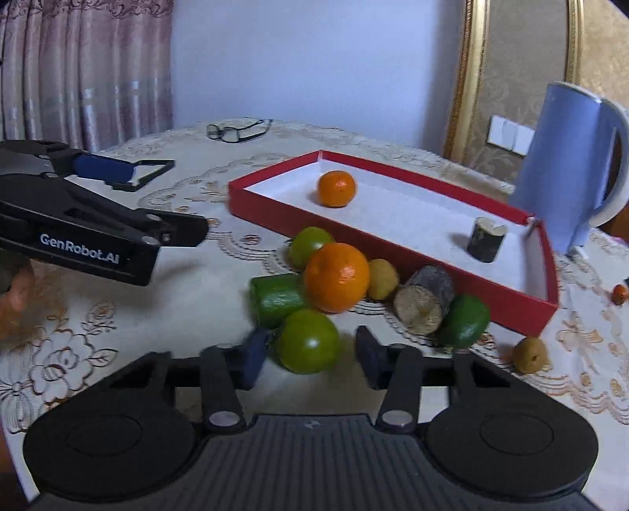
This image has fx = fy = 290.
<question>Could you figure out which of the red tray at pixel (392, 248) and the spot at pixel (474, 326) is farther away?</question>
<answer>The red tray at pixel (392, 248).</answer>
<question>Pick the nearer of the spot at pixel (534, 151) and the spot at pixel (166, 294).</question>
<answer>The spot at pixel (166, 294).</answer>
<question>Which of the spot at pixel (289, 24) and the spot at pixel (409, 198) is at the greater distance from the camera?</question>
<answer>The spot at pixel (289, 24).</answer>
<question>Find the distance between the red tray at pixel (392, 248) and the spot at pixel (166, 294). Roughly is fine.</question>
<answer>Approx. 6 inches.</answer>
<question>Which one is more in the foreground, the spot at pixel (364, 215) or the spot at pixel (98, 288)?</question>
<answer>The spot at pixel (98, 288).</answer>
